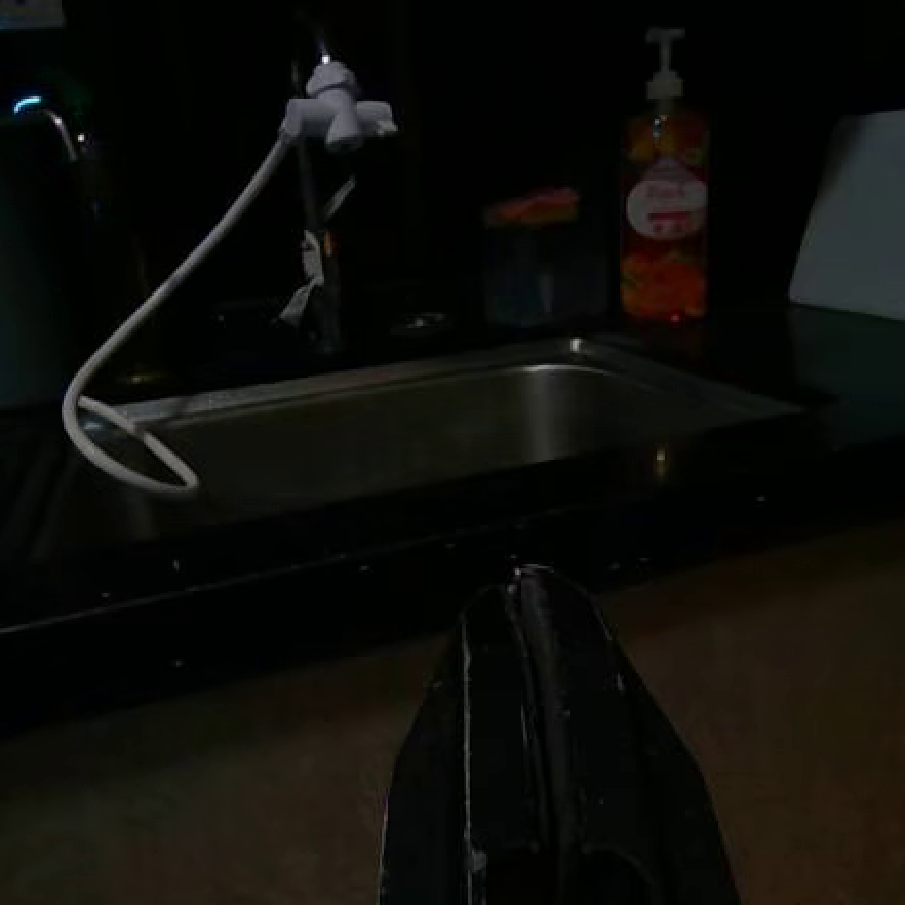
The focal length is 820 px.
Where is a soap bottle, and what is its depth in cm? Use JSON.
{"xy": [663, 247], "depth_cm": 81.0}
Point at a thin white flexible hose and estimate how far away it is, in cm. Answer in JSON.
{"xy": [74, 401], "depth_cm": 63.6}
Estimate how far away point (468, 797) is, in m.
0.069
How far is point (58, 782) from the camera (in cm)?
39.0
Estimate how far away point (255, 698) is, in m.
0.410
